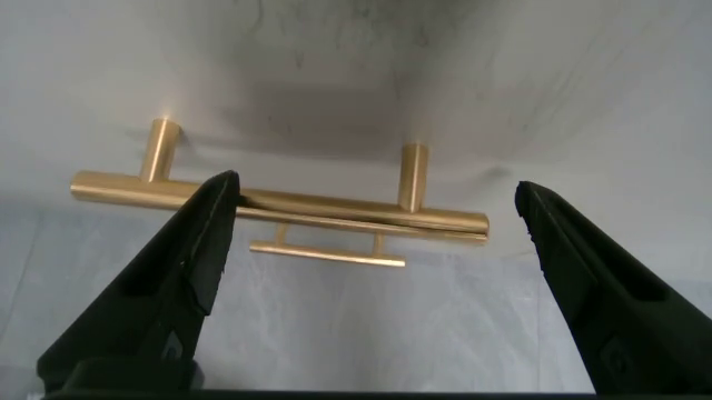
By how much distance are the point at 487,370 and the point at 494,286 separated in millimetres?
114

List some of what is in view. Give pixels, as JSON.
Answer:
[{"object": "bottom handle", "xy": [328, 255]}]

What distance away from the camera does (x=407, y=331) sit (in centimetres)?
50.3

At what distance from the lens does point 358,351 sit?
50.0cm

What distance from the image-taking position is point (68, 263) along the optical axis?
20.89 inches

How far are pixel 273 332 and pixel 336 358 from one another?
0.314 ft

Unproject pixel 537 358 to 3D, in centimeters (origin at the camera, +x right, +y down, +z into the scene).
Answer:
(25.2, 22.1, 49.0)

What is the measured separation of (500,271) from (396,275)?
0.148 meters

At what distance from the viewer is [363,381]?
492mm

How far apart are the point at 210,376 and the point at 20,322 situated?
294 mm

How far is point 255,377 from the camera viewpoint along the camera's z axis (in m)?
0.498

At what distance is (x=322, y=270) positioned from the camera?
52.2 centimetres

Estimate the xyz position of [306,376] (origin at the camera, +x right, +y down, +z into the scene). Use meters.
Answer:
(-0.065, 0.247, 0.496)

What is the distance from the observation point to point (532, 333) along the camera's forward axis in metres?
0.497

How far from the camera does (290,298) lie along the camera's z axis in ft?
1.691
